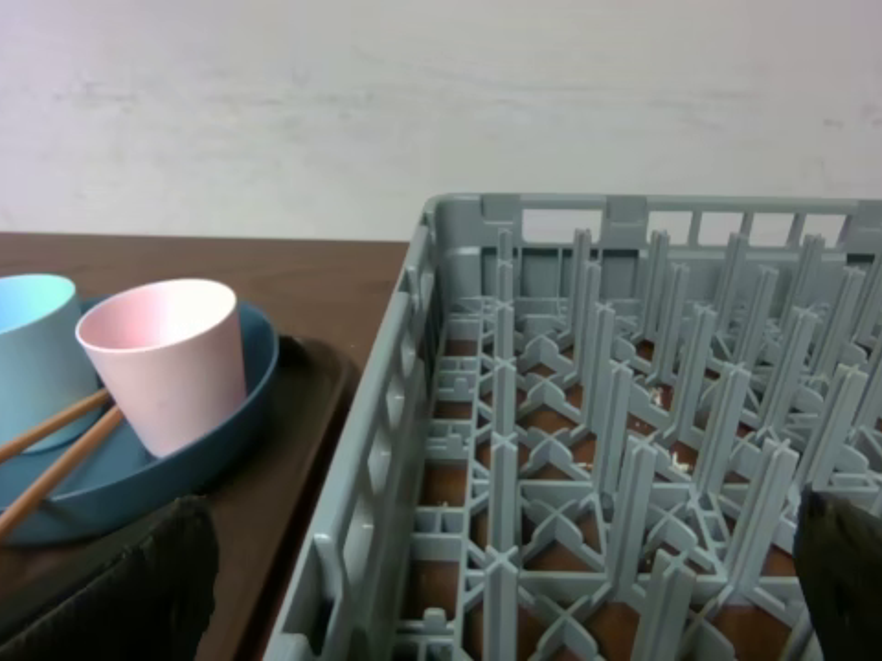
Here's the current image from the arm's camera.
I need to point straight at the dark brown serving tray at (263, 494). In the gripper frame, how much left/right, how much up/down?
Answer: Left: 12.2 centimetres; down: 13.9 centimetres
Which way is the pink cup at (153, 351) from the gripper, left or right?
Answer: Left
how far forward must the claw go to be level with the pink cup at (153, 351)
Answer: Approximately 17.8 centimetres
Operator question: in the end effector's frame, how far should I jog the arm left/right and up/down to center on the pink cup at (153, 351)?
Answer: Left: 16.2 centimetres; down: 5.6 centimetres
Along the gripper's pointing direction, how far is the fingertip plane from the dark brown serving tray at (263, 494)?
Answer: Approximately 17.6 centimetres
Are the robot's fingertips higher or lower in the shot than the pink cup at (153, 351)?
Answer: Lower
